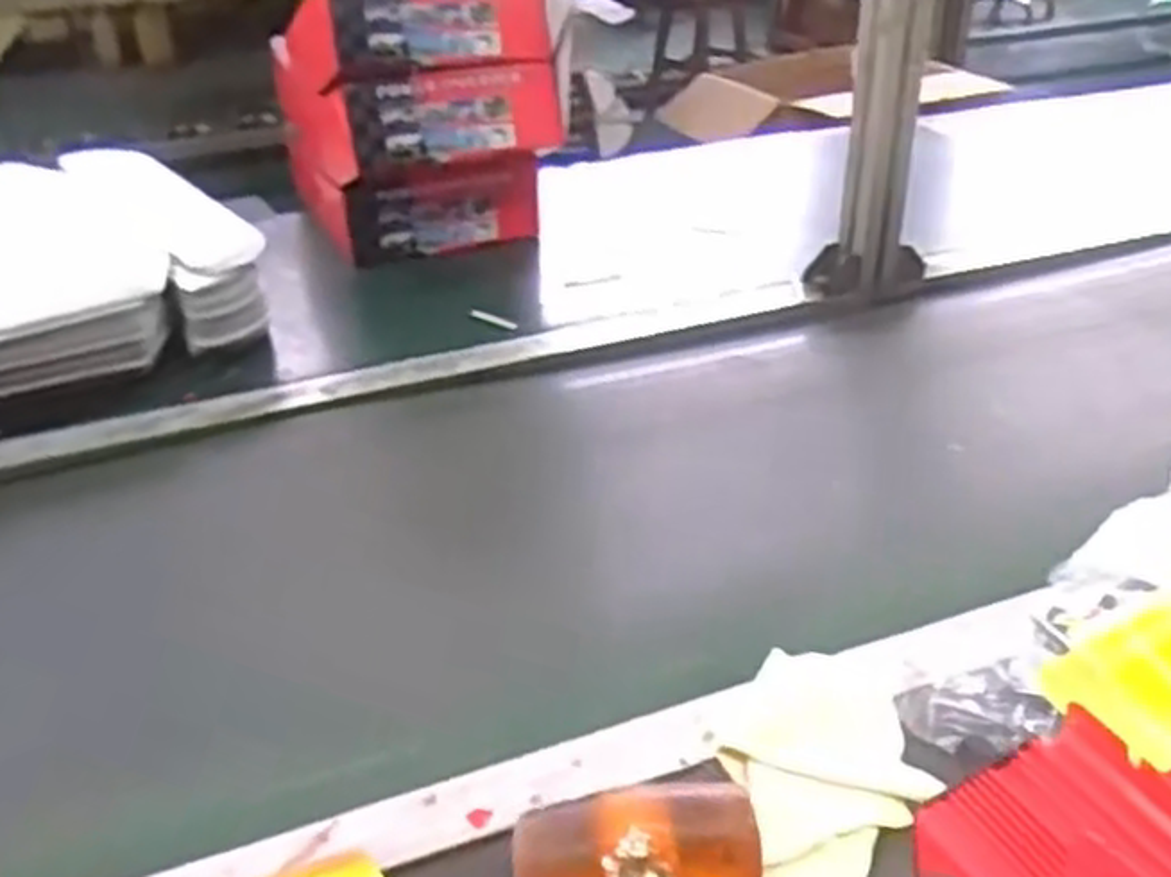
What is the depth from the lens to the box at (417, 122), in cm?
117.8
